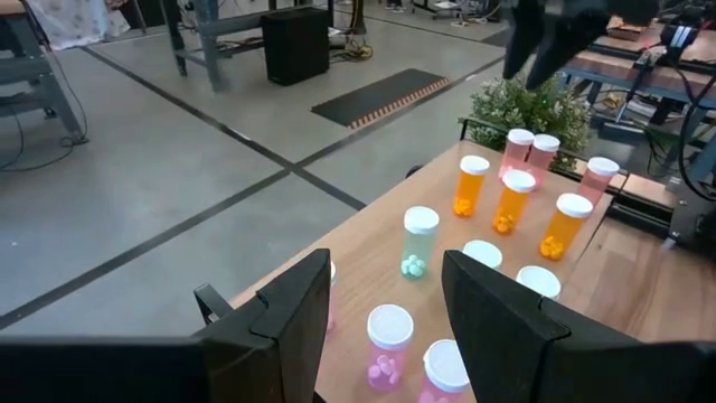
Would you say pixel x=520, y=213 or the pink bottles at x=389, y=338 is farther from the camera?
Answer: Pixel x=520, y=213 is further away.
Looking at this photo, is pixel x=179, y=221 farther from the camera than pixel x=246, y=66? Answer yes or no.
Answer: No
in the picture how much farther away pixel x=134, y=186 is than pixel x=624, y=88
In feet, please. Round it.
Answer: Approximately 2 feet.
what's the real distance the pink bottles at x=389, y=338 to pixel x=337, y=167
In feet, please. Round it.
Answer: About 7 feet apart.
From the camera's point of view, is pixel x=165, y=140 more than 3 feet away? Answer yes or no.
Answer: Yes
